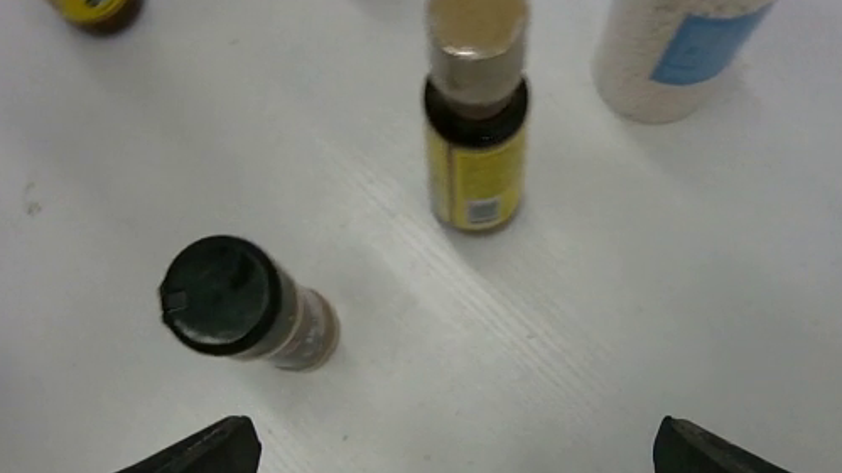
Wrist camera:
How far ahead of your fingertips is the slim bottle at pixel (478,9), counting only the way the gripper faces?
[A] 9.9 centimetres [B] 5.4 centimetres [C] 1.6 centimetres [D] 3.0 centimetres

A

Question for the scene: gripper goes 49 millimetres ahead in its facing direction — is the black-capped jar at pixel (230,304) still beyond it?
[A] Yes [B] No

A

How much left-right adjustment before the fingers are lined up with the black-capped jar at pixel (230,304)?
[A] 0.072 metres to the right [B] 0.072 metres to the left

B

